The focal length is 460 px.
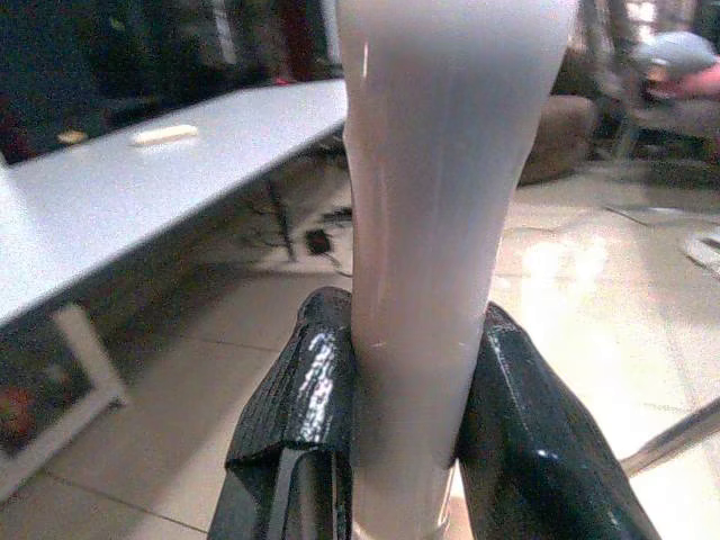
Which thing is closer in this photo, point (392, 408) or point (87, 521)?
point (392, 408)

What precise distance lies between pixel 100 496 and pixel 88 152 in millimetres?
692

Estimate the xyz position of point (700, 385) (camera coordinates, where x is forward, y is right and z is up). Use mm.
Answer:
(959, 703, -243)

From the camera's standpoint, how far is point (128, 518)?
87.0 centimetres

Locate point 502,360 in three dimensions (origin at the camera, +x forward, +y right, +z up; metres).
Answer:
(0.072, 0.022, -0.014)

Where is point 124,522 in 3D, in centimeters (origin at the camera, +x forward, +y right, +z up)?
(86.6, -45.4, -47.9)

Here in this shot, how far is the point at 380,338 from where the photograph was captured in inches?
2.64

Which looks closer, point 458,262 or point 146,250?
point 458,262

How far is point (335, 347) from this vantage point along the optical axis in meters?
0.071

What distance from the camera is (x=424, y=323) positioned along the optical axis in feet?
0.207

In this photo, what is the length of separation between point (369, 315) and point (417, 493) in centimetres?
3.9

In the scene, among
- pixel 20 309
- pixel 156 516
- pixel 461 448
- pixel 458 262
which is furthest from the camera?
pixel 156 516

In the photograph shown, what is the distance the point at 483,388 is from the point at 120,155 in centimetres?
92.8

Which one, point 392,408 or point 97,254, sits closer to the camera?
point 392,408

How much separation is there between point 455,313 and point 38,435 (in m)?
1.230

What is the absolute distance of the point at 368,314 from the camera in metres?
0.067

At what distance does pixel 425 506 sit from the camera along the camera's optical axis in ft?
0.285

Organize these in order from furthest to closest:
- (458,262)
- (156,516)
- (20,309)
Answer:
(156,516)
(20,309)
(458,262)

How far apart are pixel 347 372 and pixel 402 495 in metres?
0.032

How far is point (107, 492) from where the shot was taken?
3.033 ft

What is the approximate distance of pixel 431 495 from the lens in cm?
8.5

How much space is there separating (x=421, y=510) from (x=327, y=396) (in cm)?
4.2

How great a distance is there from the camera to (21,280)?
1.395 ft
